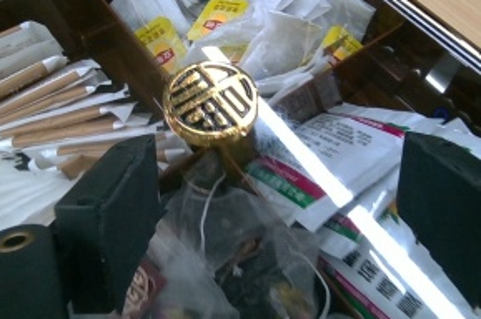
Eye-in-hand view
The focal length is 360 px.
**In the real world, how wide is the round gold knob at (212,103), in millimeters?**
About 31mm, judging by the image.

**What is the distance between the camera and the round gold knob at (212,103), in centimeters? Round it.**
That's 12cm.

